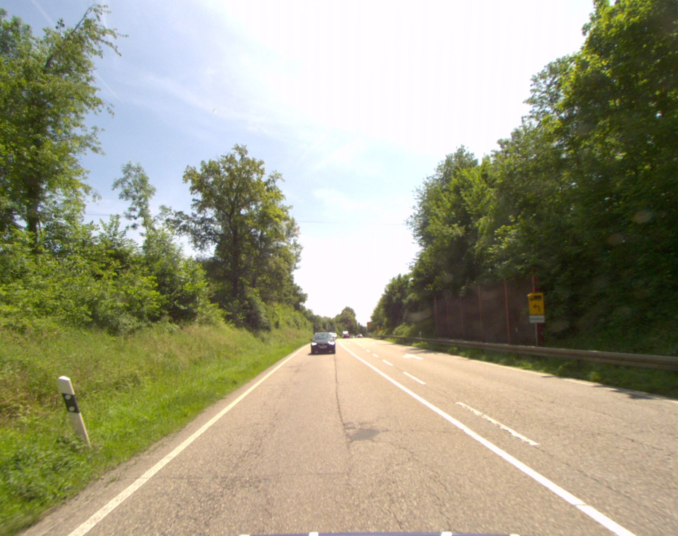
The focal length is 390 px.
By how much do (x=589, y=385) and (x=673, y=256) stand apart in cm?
588

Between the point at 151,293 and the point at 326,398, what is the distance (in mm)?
13350

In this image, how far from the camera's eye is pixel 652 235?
1450cm

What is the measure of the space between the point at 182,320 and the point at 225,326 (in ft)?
27.4

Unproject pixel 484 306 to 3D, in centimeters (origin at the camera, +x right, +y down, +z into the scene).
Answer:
(890, 249, 2494)

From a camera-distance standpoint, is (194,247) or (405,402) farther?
(194,247)

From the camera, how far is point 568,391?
9.46m

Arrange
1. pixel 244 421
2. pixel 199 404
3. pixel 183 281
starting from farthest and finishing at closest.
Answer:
pixel 183 281 > pixel 199 404 > pixel 244 421

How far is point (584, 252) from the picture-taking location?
1739 cm

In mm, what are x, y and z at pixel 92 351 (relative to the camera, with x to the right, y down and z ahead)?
(-6650, 2206, 9919)

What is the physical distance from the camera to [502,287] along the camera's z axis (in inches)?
880

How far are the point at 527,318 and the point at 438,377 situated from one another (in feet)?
29.5

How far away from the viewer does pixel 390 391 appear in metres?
9.97

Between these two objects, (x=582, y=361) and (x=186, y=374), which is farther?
(x=186, y=374)

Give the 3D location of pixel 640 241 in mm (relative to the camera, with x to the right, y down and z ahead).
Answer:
(10876, -817, 15446)

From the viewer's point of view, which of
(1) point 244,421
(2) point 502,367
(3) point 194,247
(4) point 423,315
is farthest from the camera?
(4) point 423,315

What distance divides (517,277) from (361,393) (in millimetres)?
13770

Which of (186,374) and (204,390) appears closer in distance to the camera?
(204,390)

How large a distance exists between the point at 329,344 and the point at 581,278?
15879 millimetres

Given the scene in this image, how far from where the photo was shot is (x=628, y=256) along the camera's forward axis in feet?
51.5

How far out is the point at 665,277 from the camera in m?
13.4

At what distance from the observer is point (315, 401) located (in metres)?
8.72

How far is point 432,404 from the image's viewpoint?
8.15 metres
